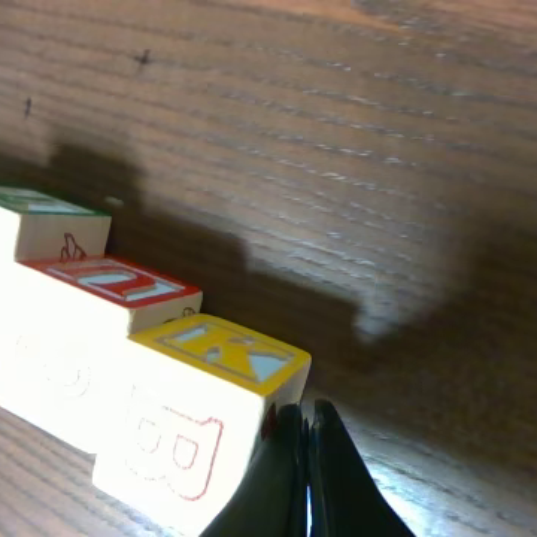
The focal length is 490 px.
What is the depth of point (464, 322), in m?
0.10
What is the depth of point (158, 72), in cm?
11.6
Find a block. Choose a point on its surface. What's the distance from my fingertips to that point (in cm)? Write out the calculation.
Where the fingertips would meet: at (297, 444), depth: about 9.5 cm
Block: at (99, 299), depth: about 8.9 cm
Forward = object depth - fingertip depth = 8.9 - 9.5 = -0.6 cm
Right of the fingertips: about -3.7 cm
Down from the fingertips: about -2.9 cm
Distance = sqrt(forward^2 + right^2 + down^2) = sqrt((-0.6)^2 + (-3.7)^2 + (-2.9)^2) = 4.7 cm
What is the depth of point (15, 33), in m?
0.13
